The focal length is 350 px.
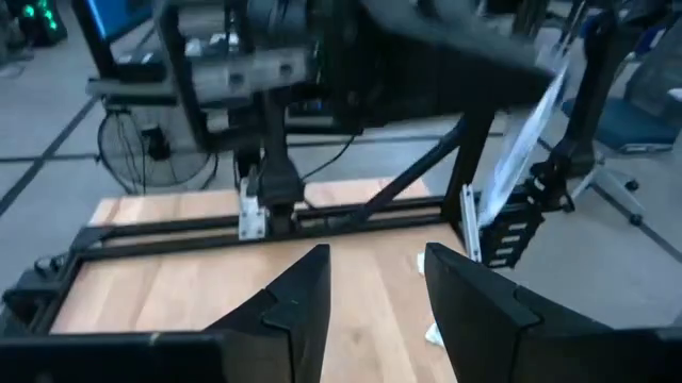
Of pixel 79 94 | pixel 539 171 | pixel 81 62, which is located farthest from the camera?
pixel 81 62

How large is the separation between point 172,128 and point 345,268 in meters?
1.54

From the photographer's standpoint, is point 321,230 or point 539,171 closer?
point 321,230

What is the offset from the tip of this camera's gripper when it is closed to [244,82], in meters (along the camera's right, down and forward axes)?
(-0.052, -0.066, 0.034)

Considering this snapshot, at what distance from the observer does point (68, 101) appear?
109.40 inches

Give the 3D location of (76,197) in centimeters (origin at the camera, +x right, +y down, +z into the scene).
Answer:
(-151.2, 1.3, 193.0)

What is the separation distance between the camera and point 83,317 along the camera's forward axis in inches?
21.15

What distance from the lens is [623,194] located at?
2.10 meters

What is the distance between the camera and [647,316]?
5.038 ft

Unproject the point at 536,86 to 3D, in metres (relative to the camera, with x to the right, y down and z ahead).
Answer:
(0.060, -0.034, 0.106)

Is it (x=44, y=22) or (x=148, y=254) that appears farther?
(x=44, y=22)

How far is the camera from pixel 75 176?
81.53 inches

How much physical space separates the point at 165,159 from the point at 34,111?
1.70 m

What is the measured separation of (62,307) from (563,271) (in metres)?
1.96

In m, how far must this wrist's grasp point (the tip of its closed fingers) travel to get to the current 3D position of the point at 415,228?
0.64

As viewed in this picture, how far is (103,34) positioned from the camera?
0.77 metres

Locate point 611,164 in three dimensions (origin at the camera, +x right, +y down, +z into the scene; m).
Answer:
(1.910, -0.219, 2.440)

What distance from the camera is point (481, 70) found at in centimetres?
11.2

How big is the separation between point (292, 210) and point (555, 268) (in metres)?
1.62

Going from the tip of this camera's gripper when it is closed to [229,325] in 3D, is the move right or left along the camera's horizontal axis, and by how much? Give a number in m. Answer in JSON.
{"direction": "left", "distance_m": 0.030}

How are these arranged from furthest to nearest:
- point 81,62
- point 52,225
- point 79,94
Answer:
point 81,62 > point 79,94 > point 52,225

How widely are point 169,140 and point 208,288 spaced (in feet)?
4.83

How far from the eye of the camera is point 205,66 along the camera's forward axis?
13.8 cm

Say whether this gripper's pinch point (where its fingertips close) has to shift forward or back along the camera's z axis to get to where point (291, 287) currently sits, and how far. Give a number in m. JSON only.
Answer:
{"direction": "back", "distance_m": 0.035}

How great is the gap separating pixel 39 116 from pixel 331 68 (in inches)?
133.41

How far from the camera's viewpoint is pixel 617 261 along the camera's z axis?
5.877ft

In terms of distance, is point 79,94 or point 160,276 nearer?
point 160,276
